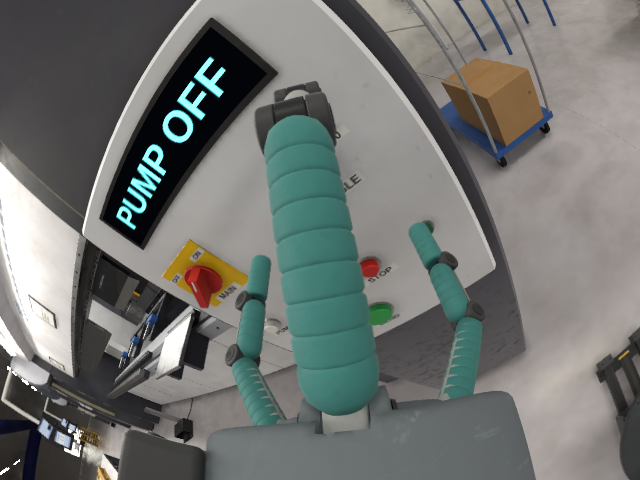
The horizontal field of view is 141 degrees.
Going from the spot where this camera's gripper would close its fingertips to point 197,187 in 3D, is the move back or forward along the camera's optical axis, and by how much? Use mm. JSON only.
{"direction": "forward", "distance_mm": 50}

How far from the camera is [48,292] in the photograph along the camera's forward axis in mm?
892

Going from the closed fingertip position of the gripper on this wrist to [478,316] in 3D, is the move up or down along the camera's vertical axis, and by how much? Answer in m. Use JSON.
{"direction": "down", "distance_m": 0.065}

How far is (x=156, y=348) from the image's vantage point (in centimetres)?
153.5

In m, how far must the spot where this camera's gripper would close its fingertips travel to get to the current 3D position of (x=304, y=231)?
0.13

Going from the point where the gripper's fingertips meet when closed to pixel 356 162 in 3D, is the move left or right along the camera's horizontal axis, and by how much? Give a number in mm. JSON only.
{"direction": "right", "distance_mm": 26}

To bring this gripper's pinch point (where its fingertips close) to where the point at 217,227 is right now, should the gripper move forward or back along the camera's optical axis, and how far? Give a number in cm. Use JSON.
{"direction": "forward", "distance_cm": 8.2}

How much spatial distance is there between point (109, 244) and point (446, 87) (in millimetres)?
2101

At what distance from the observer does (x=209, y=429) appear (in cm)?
208.5

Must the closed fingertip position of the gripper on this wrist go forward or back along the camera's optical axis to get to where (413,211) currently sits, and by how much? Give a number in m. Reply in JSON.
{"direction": "forward", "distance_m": 0.083}

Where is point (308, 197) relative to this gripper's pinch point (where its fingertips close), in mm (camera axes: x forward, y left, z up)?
(-128, 9, -15)

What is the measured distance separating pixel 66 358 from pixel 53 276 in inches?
78.69

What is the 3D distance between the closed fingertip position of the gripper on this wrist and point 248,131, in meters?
0.10

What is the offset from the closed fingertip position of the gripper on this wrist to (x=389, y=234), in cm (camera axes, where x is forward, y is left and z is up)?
(10.2, -6.9, -1.7)

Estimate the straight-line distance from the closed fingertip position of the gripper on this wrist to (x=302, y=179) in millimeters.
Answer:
129

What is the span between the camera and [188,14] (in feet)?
0.41

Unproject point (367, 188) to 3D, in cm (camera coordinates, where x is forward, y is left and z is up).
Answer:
(23.8, -4.5, 4.8)

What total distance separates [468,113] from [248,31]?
195.7cm

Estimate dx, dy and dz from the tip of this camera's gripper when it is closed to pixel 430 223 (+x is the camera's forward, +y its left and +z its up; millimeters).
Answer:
(91, -114, -5)

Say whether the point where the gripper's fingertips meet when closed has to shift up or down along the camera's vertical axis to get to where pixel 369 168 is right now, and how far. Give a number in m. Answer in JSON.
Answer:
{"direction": "up", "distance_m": 0.042}
